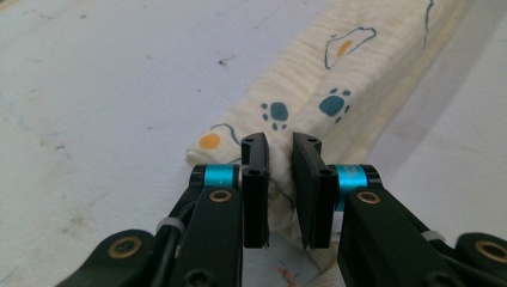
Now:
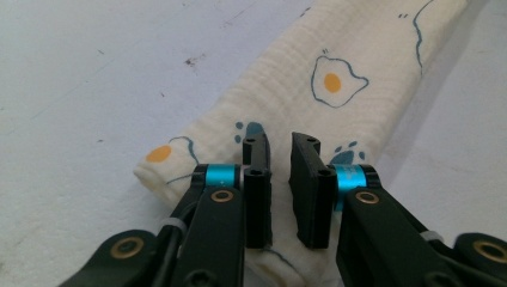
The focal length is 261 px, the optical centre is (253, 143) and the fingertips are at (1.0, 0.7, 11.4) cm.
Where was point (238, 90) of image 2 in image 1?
[261, 80]
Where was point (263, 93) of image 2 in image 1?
[282, 81]
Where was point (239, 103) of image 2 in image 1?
[263, 89]
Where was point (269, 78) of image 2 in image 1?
[287, 69]
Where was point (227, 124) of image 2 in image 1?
[255, 106]
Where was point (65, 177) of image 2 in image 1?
[123, 156]
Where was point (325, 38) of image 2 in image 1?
[332, 28]
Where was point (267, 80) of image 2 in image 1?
[285, 71]
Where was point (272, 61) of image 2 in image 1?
[287, 56]
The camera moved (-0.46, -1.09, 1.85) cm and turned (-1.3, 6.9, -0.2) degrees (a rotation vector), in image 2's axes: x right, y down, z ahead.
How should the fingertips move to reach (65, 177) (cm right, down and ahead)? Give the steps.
Same point in image 1: (123, 156)
Lens distortion: small
Without the rotation = (123, 156) rotated by (1.3, -6.9, 0.2) degrees = (81, 150)
Parallax in y = 150 - 177 = -27 px
Pixels from centre = 150 - 143 = 7 px
Depth = (focal length * move down - pixels from centre * move ahead) / parallax = (261 * (-1.09) - 7 * 1.85) / (-27) = (-284.49 - 12.95) / (-27) = -297.44 / (-27) = 11.0 cm
Right of the camera ≈ -8.1 cm
Down from the camera ≈ 1.5 cm
Offset = (right, down, depth) - fingertips = (-8.1, 1.5, 11.0) - (1.0, 0.7, 11.4) = (-9.1, 0.8, -0.4) cm
Between the fingers? no
